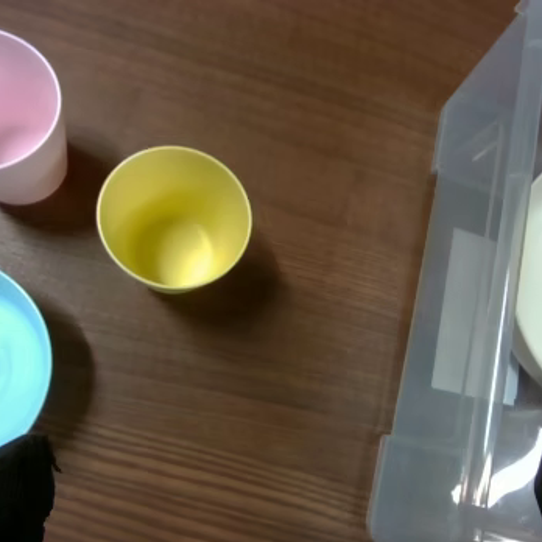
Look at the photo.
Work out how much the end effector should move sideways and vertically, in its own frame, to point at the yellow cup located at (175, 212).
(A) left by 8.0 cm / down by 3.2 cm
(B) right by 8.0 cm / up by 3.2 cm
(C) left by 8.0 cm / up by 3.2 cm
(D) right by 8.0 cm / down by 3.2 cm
A
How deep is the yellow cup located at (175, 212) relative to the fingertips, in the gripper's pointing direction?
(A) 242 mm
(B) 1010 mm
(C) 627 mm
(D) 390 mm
A
